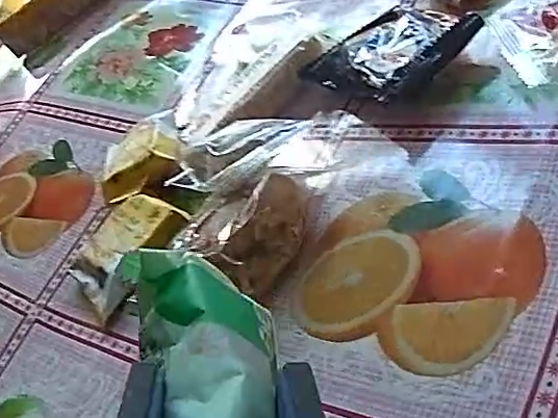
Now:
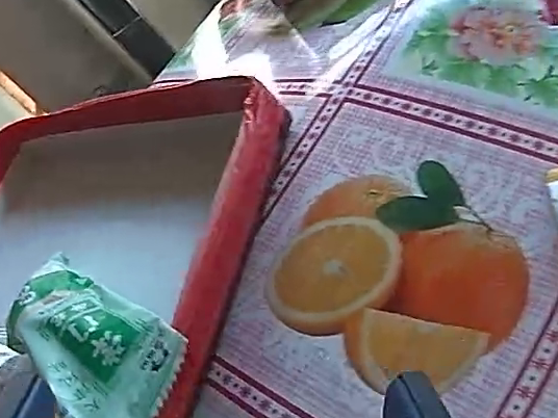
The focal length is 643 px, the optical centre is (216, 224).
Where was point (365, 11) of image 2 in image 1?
[55, 57]
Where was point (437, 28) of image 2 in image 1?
[85, 65]
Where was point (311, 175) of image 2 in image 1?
[2, 154]
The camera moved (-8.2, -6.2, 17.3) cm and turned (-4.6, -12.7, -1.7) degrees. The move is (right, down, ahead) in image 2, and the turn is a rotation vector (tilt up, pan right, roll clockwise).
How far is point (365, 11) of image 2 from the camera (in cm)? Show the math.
In image 1: (55, 57)
Lens distortion: too large to triangulate
Estimated depth ≈ 27.8 cm
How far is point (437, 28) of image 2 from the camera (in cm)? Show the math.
In image 1: (85, 65)
Lens distortion: too large to triangulate
Estimated depth ≈ 24.4 cm
